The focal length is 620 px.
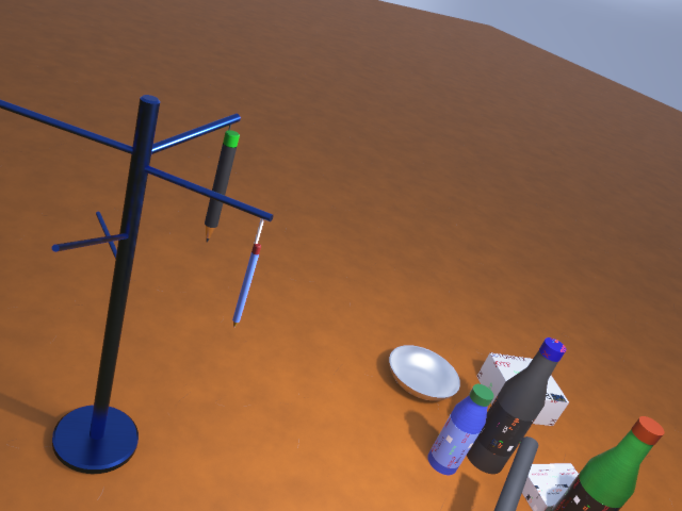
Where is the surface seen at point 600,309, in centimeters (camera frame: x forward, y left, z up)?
(154.7, -62.7, -13.1)

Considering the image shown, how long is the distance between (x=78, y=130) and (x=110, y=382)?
311mm

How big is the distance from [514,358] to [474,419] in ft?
0.97

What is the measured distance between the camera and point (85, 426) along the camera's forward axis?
760 millimetres

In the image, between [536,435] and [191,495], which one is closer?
[191,495]

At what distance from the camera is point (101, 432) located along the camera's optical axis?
747 millimetres

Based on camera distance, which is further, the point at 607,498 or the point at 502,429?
the point at 502,429

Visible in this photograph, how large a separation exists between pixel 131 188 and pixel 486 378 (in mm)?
758

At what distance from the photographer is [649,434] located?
0.76 m

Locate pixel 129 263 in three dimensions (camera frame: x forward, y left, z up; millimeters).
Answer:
(625, 219, -8)

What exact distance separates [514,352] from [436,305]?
18.0 centimetres

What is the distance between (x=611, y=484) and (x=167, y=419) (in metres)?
0.57

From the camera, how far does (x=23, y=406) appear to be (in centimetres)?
77.1

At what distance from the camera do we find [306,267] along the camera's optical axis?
128.1cm

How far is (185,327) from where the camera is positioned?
100.2cm

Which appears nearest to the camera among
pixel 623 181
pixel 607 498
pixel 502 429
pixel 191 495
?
pixel 191 495

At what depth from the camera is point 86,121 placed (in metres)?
1.55

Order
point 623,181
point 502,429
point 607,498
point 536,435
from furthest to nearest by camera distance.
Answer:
point 623,181 → point 536,435 → point 502,429 → point 607,498

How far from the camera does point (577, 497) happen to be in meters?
0.82

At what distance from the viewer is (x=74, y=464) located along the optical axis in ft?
2.34

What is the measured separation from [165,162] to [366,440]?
898mm

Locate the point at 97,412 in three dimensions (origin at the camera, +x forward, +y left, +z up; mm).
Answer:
(725, 294, -190)

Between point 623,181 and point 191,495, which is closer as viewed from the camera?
point 191,495
